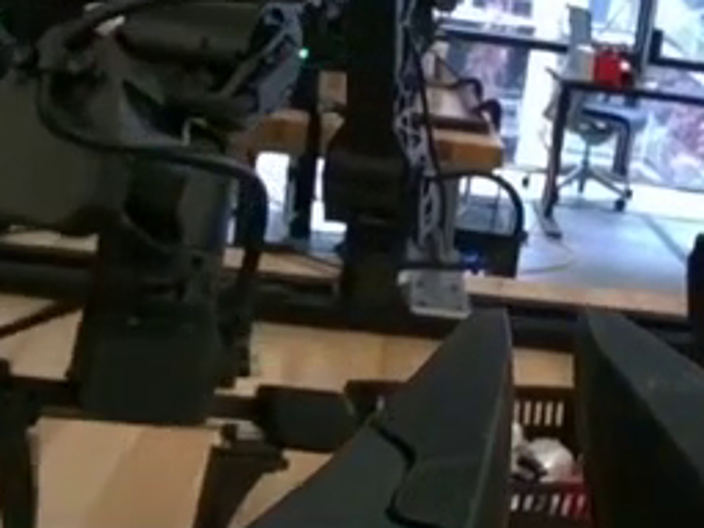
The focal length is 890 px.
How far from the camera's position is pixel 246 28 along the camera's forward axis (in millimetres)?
395

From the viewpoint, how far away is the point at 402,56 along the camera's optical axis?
0.655m

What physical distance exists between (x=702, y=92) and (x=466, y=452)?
14.874ft

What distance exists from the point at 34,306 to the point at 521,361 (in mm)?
380

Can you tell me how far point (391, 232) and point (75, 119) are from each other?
16.43 inches

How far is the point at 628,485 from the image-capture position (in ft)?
0.266

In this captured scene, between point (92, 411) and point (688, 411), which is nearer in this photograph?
point (688, 411)

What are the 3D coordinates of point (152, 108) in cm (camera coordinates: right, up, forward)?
(-7.7, 6.2, 36.4)

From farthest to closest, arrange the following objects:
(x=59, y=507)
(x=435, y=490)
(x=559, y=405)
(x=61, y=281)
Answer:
(x=61, y=281) → (x=559, y=405) → (x=59, y=507) → (x=435, y=490)

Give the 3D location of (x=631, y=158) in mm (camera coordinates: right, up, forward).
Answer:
(1370, 519, 4247)

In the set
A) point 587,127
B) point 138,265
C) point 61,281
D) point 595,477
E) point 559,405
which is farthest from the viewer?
point 587,127

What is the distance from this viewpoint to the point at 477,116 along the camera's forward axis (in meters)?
1.889

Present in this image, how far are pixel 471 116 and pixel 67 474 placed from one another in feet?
4.895

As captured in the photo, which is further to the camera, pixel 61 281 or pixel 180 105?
pixel 61 281

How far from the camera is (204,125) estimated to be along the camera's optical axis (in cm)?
39.1

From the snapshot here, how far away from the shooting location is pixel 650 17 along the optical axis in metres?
4.125

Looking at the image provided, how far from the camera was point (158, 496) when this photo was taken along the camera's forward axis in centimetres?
50.3

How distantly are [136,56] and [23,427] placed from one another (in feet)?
0.513

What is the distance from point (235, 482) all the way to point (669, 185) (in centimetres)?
419.8

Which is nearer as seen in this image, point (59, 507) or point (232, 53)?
point (232, 53)

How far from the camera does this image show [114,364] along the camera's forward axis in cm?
38.0

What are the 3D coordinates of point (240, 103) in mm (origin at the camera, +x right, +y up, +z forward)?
(-46, 69, 388)

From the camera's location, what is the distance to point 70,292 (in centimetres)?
75.5
